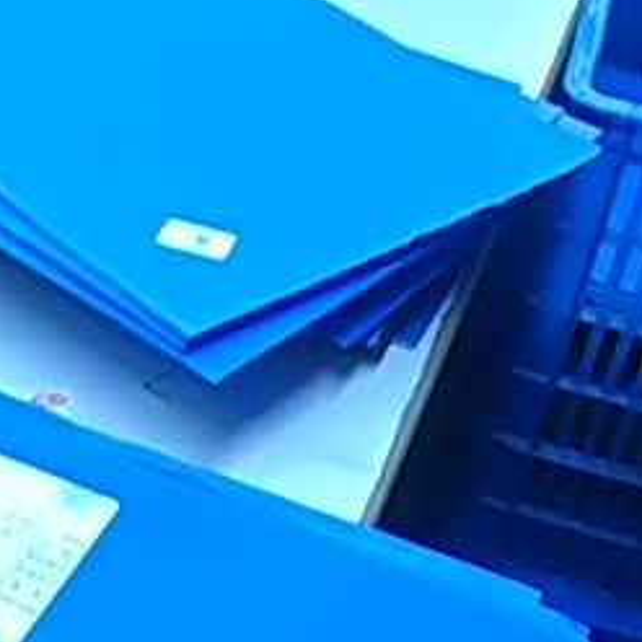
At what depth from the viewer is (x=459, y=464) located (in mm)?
1076

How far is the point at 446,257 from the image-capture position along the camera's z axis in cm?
69.2

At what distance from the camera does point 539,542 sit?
1.112 m

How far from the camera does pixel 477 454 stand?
1071 millimetres

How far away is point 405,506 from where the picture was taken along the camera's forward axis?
3.575ft

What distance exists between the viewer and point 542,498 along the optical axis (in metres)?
1.082

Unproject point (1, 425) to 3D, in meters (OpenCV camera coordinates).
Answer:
(-0.122, 0.040, 0.567)

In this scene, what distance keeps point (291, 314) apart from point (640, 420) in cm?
47.2

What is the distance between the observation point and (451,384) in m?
1.047

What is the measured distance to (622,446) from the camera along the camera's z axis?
3.421 feet

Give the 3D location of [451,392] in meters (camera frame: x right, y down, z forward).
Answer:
(0.091, 0.050, 1.049)

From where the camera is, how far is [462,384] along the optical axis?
1.043 meters

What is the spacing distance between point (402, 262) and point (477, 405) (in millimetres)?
413

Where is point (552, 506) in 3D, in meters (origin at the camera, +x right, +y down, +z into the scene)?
(0.166, 0.133, 1.085)
